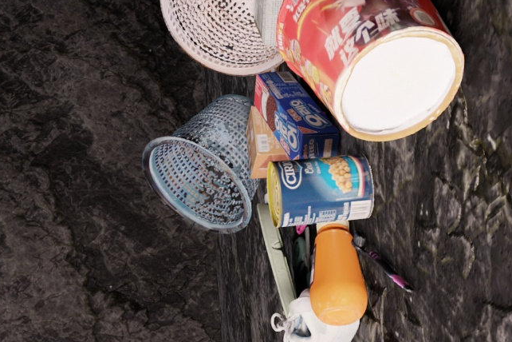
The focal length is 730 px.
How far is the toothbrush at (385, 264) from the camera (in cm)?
78.2
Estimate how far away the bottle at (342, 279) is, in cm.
88.3
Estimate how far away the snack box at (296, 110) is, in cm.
103.4
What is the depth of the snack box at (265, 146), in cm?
123.5
